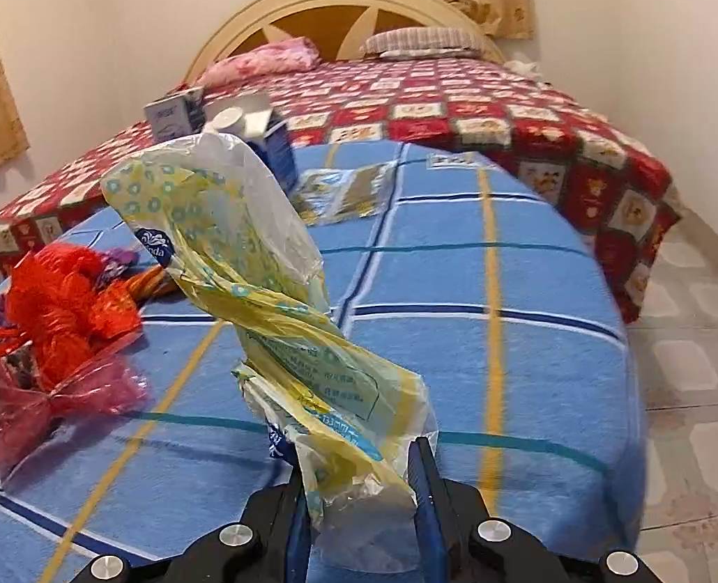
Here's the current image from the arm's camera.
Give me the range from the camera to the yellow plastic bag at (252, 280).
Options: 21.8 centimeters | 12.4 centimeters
12.4 centimeters
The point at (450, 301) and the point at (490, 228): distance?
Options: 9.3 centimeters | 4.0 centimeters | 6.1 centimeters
9.3 centimeters
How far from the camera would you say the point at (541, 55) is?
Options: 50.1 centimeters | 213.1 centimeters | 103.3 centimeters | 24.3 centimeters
213.1 centimeters
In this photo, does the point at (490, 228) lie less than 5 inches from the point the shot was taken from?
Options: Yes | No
No
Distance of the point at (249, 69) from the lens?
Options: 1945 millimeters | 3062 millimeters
1945 millimeters
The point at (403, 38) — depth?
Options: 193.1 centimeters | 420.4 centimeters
193.1 centimeters
